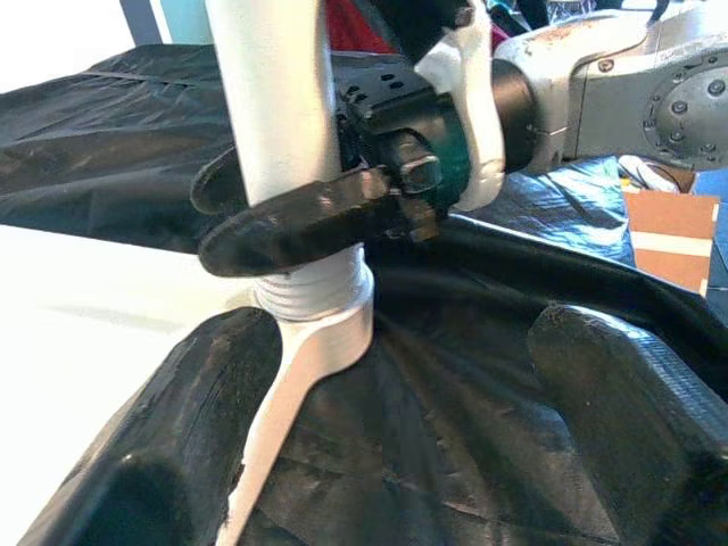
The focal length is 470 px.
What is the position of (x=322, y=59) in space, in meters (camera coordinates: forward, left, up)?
(0.140, 0.014, 0.066)

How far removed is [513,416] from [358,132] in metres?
0.127

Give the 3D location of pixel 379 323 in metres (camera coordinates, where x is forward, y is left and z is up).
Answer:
(0.230, -0.006, -0.025)

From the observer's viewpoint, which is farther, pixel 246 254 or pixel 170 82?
pixel 170 82

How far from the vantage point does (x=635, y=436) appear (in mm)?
69

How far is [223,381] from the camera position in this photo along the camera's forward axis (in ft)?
0.241

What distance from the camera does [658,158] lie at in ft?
0.598

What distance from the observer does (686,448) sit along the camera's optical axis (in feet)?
0.193

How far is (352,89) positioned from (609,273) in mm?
154

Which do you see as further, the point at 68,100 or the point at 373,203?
the point at 68,100

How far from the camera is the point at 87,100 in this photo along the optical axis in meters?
0.507

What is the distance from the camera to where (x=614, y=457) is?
74 mm

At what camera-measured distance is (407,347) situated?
0.217m

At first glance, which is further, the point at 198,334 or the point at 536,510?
the point at 536,510

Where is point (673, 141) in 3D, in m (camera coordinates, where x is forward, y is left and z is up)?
(0.176, -0.118, 0.051)

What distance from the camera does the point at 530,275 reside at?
240mm

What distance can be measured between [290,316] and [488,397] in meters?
0.089

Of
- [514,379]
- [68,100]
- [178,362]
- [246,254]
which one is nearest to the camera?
[178,362]

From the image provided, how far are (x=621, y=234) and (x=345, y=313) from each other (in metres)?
0.177

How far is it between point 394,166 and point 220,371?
0.334ft

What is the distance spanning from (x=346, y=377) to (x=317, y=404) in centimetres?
1.8

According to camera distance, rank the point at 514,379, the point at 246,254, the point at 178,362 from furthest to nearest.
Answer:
1. the point at 514,379
2. the point at 246,254
3. the point at 178,362

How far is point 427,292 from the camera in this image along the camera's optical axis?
242mm
